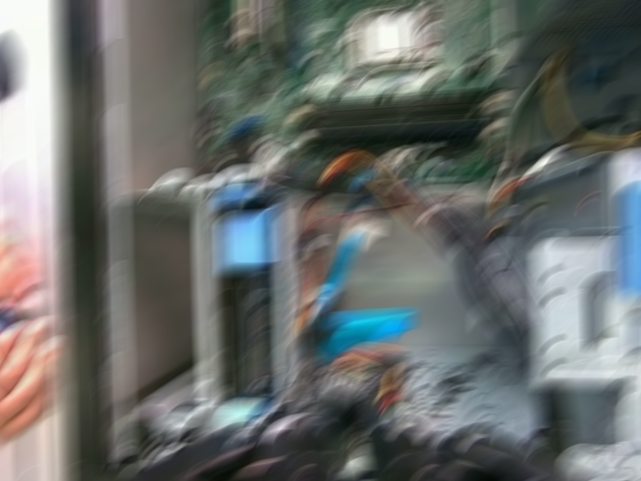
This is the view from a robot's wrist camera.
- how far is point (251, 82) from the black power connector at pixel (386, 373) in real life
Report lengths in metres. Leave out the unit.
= 0.264
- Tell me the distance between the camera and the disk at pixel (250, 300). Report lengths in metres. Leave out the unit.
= 0.198
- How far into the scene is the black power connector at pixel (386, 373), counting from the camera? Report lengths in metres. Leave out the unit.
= 0.188
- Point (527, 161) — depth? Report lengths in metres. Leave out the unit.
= 0.312
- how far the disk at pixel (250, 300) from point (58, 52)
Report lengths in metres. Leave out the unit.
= 0.152
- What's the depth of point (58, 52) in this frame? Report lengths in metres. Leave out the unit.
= 0.189
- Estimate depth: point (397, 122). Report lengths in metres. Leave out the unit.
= 0.317
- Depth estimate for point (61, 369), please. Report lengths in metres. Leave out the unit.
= 0.389
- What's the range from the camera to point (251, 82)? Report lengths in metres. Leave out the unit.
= 0.336
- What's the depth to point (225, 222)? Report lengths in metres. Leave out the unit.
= 0.195
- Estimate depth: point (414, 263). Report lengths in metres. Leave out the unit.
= 0.338
